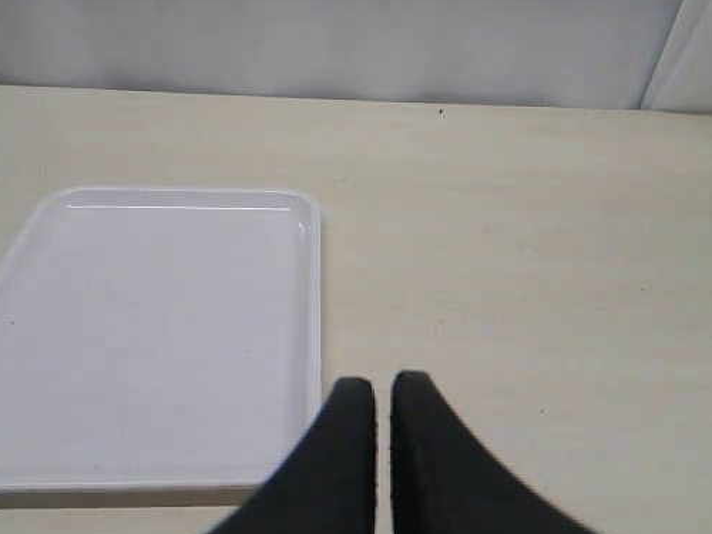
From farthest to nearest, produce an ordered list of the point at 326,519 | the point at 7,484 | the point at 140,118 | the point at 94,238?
the point at 140,118
the point at 94,238
the point at 7,484
the point at 326,519

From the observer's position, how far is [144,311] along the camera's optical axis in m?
0.41

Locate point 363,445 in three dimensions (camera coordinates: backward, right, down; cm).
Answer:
(-9.0, 0.1, 2.3)

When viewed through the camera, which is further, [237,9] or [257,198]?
[237,9]

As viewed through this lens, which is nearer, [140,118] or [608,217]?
[608,217]

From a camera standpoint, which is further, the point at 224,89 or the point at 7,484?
the point at 224,89

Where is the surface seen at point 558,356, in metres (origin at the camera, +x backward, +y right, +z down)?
(-0.397, 0.114, 0.050)

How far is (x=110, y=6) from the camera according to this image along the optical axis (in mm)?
649

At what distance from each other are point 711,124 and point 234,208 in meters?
0.47

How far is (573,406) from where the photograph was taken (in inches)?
14.45

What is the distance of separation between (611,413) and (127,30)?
54.6 centimetres

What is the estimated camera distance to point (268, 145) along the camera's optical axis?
60.0 cm

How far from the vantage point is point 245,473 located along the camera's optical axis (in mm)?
320

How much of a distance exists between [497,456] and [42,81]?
590 mm

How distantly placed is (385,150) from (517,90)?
168mm

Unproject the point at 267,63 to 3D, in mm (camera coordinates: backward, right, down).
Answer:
(-672, -85, -195)

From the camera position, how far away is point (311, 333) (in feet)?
1.27

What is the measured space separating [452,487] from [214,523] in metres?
0.25

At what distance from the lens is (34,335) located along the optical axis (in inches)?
15.37

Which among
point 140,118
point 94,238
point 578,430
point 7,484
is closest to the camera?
point 7,484

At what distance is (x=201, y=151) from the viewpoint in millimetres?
586

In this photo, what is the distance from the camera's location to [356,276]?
0.45m

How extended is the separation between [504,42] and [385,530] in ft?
1.59
